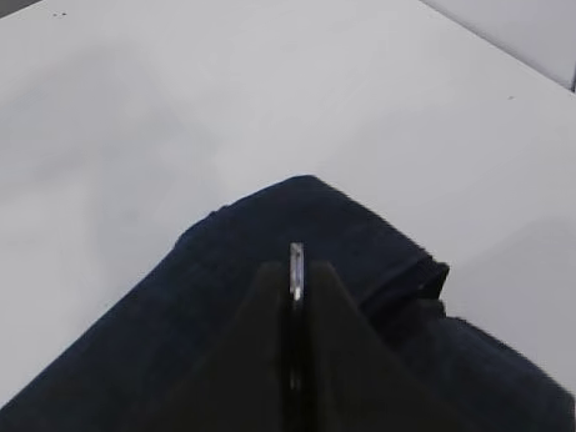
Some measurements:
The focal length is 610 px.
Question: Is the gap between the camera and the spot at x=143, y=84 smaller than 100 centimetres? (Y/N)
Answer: Y

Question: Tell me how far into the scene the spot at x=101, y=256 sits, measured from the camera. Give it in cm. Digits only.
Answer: 43.2

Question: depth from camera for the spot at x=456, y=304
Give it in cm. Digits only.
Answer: 35.8

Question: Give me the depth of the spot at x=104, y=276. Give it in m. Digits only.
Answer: 0.420

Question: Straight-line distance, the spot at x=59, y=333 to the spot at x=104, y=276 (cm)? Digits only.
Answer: 4.5

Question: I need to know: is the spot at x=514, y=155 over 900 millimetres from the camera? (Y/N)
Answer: N

